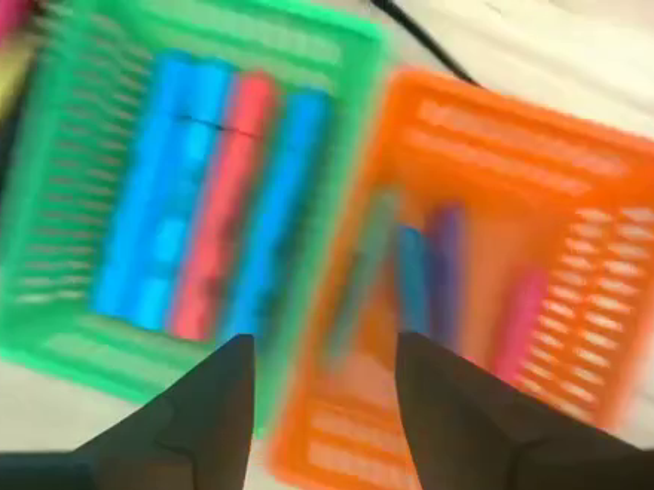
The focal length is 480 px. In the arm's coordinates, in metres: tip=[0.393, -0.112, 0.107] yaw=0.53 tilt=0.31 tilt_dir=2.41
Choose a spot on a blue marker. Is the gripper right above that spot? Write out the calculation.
Blue marker: at (305, 119)
Going straight down, the gripper lands at: (329, 294)
Gap right in the image ≈ -0.011 m
Gap up in the image ≈ 0.077 m
Image right, in the arm's axes = (cos(yaw), sin(yaw)) = (cos(0.53), sin(0.53)) = (0.863, 0.506)
Image up, in the arm's axes = (-sin(yaw), cos(yaw)) = (-0.506, 0.863)
Move = gap right × image right + gap up × image up = -0.011 × (0.863, 0.506) + 0.077 × (-0.506, 0.863) = (-0.048, 0.061) m
Target = tip + move = (0.393, -0.112) + (-0.048, 0.061) = (0.345, -0.051) m
Length of the move = √((-0.048)² + 0.061²) = 0.078 m
Lined up (within 0.02 m)? 0.078 ≥ 0.02, so no
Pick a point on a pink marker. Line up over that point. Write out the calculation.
Pink marker: at (529, 288)
Going straight down, the gripper lands at: (329, 294)
Gap right in the image ≈ 0.089 m
Gap up in the image ≈ 0.003 m
Image right, in the arm's axes = (cos(yaw), sin(yaw)) = (cos(0.53), sin(0.53)) = (0.863, 0.506)
Image up, in the arm's axes = (-sin(yaw), cos(yaw)) = (-0.506, 0.863)
Move = gap right × image right + gap up × image up = 0.089 × (0.863, 0.506) + 0.003 × (-0.506, 0.863) = (0.075, 0.048) m
Target = tip + move = (0.393, -0.112) + (0.075, 0.048) = (0.468, -0.064) m
Length of the move = √(0.075² + 0.048²) = 0.089 m
Already lined up (within 0.02 m)? 0.089 ≥ 0.02, so no
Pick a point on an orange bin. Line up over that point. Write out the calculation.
Orange bin: at (581, 195)
Going straight down, the gripper lands at: (329, 294)
Gap right in the image ≈ 0.102 m
Gap up in the image ≈ 0.044 m
Image right, in the arm's axes = (cos(yaw), sin(yaw)) = (cos(0.53), sin(0.53)) = (0.863, 0.506)
Image up, in the arm's axes = (-sin(yaw), cos(yaw)) = (-0.506, 0.863)
Move = gap right × image right + gap up × image up = 0.102 × (0.863, 0.506) + 0.044 × (-0.506, 0.863) = (0.066, 0.090) m
Target = tip + move = (0.393, -0.112) + (0.066, 0.090) = (0.459, -0.022) m
Length of the move = √(0.066² + 0.090²) = 0.112 m
Already lined up (within 0.02 m)? 0.112 ≥ 0.02, so no
